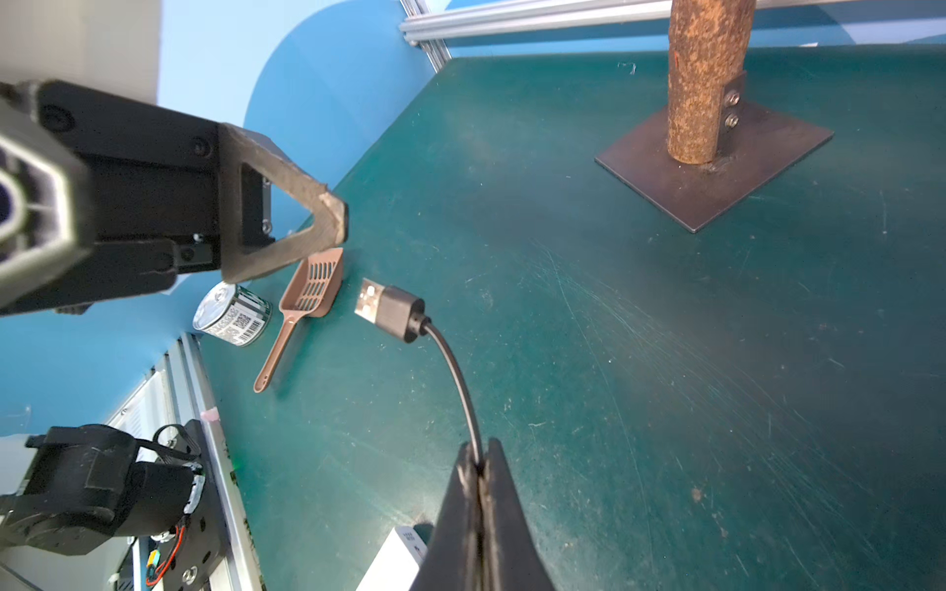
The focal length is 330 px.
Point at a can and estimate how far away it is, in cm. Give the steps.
Pixel: (231, 316)
Edge pixels: (202, 301), (264, 326)
Size in pixels = sqrt((264 - 202)^2 + (326 - 301)^2) = 67 px
Real size ≈ 9.9 cm
Depth = focal length * real size / size in pixels = 330 * 9.9 / 67 = 48.8 cm
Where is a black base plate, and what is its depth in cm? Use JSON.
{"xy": [694, 191], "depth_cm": 31.9}
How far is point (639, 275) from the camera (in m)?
0.304
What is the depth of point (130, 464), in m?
0.328
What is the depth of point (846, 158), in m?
0.280
